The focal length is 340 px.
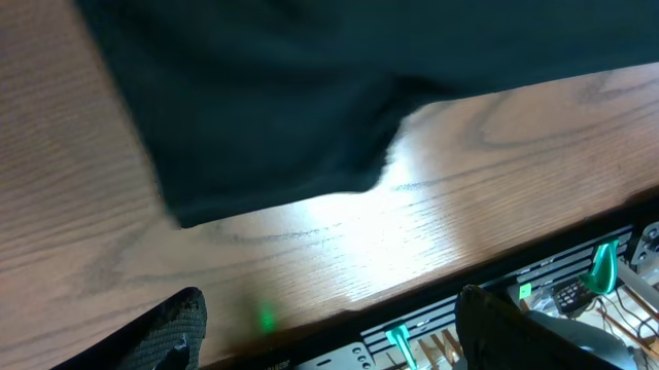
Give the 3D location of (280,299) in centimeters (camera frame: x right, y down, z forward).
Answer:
(-4.8, 10.6, 31.1)

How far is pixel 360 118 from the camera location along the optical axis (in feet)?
0.727

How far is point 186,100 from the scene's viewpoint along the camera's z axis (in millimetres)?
190

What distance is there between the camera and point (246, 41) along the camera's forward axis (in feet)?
0.590

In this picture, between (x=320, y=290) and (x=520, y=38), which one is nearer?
(x=520, y=38)

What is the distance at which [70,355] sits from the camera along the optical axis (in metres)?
0.291

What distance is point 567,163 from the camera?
29.2 cm

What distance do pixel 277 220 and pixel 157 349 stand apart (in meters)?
0.187

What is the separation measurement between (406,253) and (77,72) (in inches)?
10.79

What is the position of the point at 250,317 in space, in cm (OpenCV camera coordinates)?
(-7.7, 12.5, 31.6)

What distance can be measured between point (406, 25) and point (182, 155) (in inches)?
6.15

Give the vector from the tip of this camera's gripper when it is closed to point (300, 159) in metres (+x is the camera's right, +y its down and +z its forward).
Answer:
(-0.021, -0.051, 0.134)

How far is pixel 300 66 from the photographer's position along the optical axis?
19.4 cm

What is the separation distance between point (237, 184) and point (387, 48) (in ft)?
0.429

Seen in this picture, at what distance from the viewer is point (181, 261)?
0.846 feet

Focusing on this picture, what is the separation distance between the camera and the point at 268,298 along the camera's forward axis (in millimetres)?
306

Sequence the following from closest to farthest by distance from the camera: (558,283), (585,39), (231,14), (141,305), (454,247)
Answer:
1. (231,14)
2. (585,39)
3. (141,305)
4. (454,247)
5. (558,283)

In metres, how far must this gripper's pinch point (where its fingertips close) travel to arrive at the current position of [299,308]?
0.248

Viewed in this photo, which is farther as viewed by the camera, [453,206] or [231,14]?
[453,206]

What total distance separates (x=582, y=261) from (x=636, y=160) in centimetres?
11.5

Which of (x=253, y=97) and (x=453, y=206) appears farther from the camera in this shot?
(x=453, y=206)

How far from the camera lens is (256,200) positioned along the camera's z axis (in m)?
0.241

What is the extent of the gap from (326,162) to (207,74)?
0.094 m

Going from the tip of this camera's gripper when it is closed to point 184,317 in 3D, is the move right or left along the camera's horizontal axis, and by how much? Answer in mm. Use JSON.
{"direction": "left", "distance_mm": 35}

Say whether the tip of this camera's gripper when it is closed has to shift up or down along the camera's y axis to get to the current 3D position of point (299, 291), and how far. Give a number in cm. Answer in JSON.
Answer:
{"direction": "down", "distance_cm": 6.4}

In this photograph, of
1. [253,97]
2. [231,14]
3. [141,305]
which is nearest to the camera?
[231,14]

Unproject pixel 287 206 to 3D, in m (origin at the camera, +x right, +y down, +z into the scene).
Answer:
(-0.033, 0.015, 0.250)
